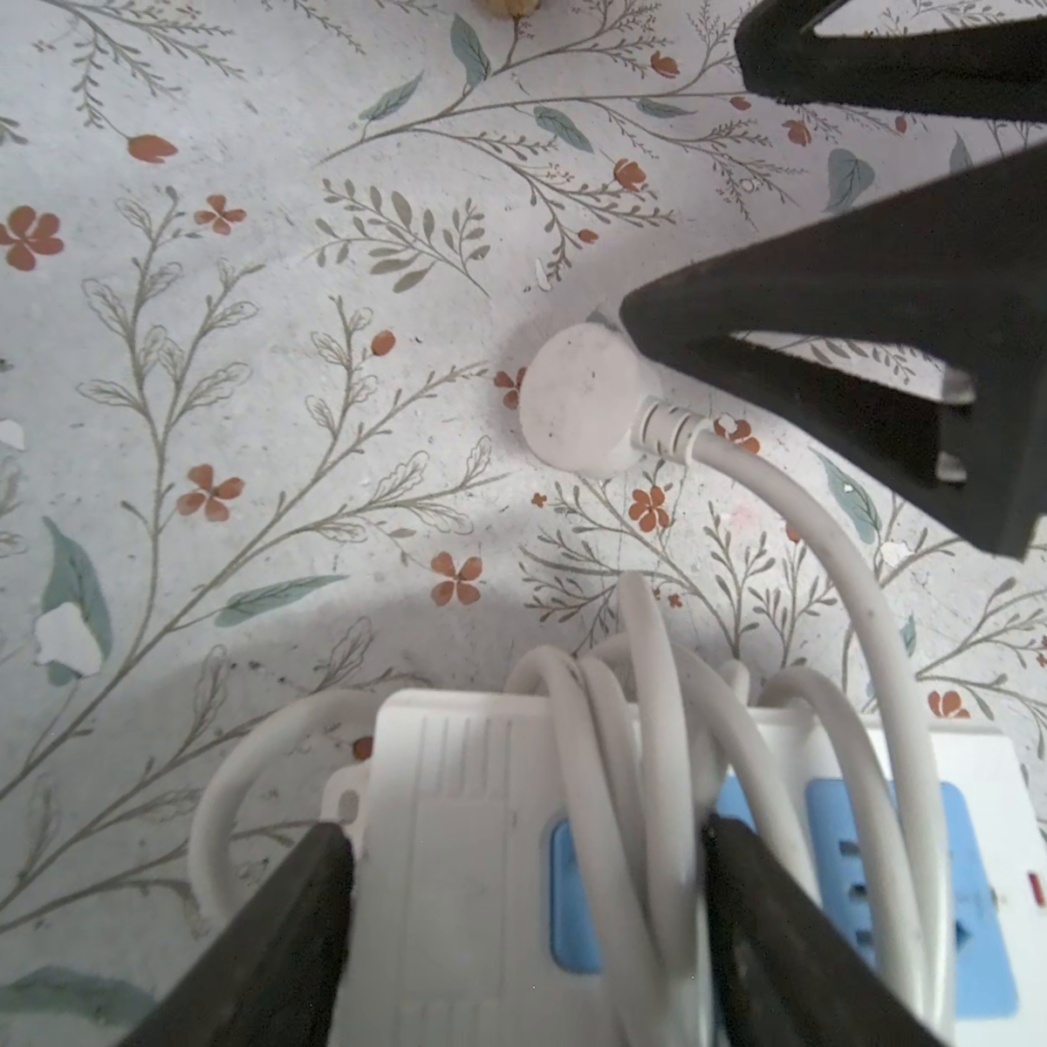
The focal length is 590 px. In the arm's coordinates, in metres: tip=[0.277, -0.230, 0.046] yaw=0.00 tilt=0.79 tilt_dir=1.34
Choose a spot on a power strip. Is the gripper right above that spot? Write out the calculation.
Power strip: at (468, 903)
Spot straight below the gripper: (542, 849)
Error right in the picture: about -0.012 m
Error up in the picture: about -0.005 m
Picture right, in the arm's axes = (cos(yaw), sin(yaw)) = (cos(0.00), sin(0.00)) = (1.000, 0.000)
Picture up, in the arm's axes = (-sin(yaw), cos(yaw)) = (0.000, 1.000)
Move = error right * picture right + error up * picture up = -0.012 * (1.000, 0.000) + (-0.005) * (0.000, 1.000) = (-0.012, -0.005) m
Target = tip + move = (0.277, -0.230) + (-0.012, -0.005) = (0.265, -0.235) m
Distance to move = sqrt((-0.012)^2 + (-0.005)^2) = 0.013 m
Lined up (within 0.02 m)? 0.013 < 0.02, so yes
